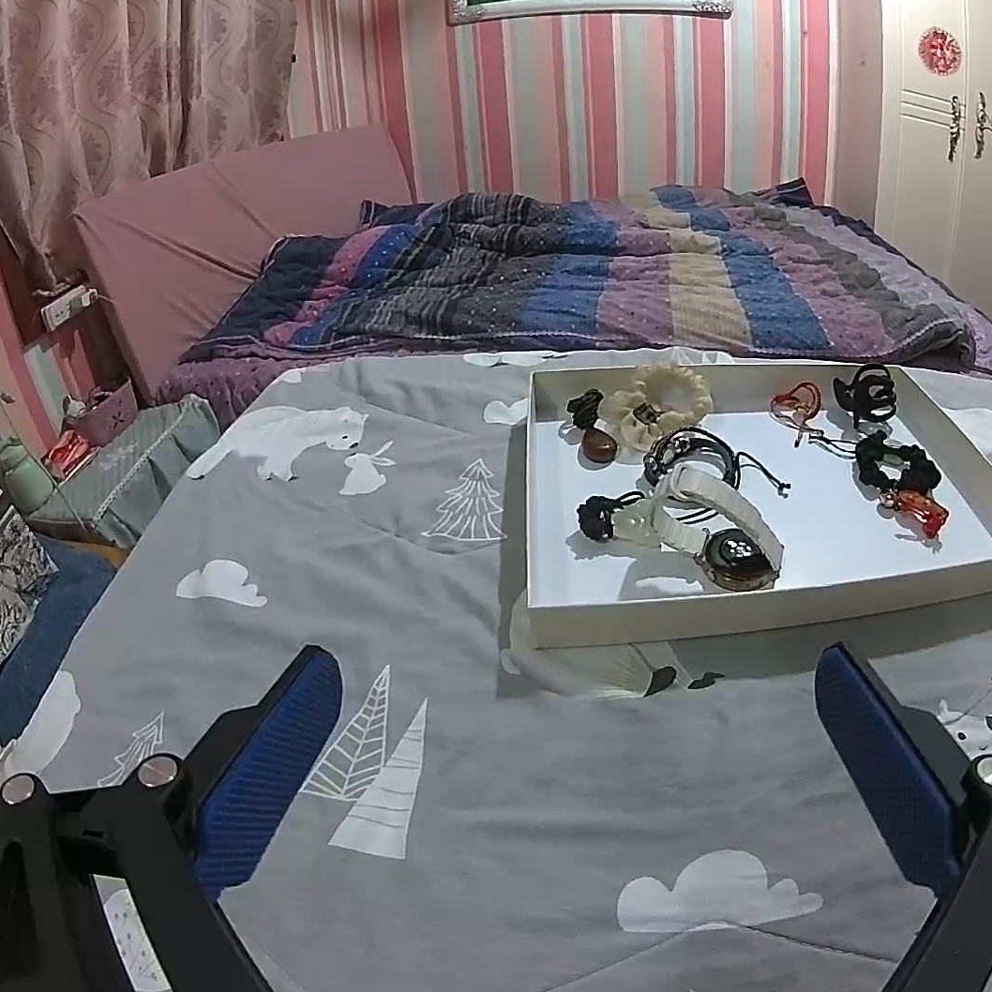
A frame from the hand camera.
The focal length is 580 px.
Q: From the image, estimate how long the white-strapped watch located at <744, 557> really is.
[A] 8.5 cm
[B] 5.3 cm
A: A
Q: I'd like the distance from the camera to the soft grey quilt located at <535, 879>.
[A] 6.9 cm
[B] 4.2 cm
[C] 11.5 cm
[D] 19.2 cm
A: D
